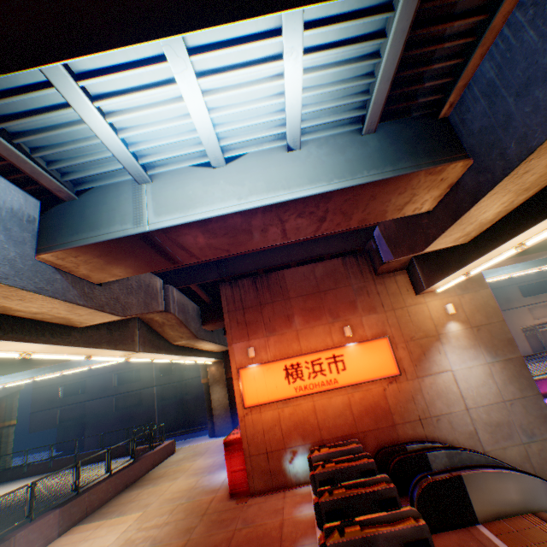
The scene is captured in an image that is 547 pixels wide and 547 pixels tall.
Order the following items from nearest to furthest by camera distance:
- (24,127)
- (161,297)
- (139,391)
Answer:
1. (24,127)
2. (161,297)
3. (139,391)

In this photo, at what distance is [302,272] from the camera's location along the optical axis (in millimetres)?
13414

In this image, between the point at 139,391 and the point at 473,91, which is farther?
the point at 139,391

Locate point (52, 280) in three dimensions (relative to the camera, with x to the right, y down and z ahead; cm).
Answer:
(-503, 17, 623)

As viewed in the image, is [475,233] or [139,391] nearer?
[475,233]

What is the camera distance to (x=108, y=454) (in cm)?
1495

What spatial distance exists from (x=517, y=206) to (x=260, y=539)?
11111 millimetres

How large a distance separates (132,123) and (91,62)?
3.69 ft

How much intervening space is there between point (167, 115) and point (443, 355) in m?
13.1

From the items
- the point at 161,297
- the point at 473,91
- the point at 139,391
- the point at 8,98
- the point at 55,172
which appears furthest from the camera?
the point at 139,391

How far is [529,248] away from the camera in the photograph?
16500mm

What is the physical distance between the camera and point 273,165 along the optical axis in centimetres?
624

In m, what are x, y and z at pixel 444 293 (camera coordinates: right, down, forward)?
(7.84, 0.92, 12.57)

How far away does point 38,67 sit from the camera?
2797 mm

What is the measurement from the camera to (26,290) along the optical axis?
5.53m

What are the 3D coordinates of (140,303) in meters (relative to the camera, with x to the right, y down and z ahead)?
(-4.80, 1.10, 9.88)

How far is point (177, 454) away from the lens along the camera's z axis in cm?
2025

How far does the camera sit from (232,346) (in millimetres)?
12539

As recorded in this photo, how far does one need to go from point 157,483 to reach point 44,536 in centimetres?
519

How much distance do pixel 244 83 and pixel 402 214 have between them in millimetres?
5318

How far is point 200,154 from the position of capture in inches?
249

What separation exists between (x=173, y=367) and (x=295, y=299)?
32291 mm

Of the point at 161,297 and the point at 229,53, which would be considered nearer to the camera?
the point at 229,53
